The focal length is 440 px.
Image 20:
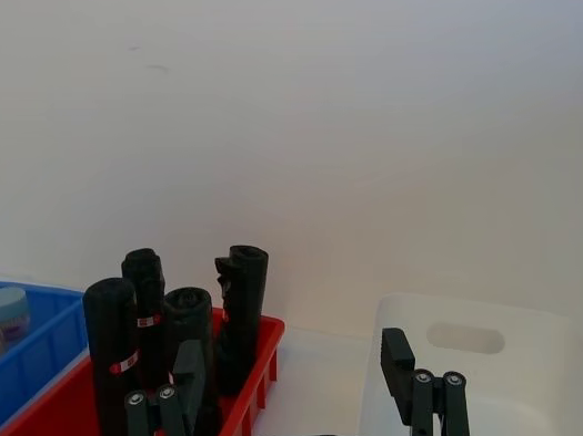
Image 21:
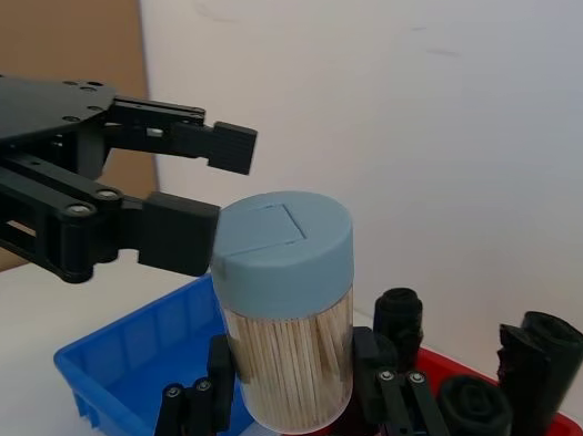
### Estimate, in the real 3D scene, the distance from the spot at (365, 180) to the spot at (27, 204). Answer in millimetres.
They're about 478 mm apart.

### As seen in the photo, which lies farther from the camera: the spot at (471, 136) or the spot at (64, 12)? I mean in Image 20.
The spot at (64, 12) is further.

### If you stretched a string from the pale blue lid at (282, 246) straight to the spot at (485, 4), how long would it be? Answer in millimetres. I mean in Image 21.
Around 389 mm.

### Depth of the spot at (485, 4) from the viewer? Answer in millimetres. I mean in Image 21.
Approximately 401 mm.

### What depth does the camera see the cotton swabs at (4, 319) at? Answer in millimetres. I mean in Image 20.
It's 497 mm away.

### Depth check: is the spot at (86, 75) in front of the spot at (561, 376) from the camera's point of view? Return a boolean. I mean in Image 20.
false

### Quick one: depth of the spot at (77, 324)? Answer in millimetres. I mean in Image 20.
The depth is 529 mm.

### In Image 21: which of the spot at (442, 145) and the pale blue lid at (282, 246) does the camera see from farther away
Farther: the spot at (442, 145)

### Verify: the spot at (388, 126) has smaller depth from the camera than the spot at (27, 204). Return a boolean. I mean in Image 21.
false

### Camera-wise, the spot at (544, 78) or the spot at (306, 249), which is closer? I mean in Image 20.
Pretty sure it's the spot at (544, 78).

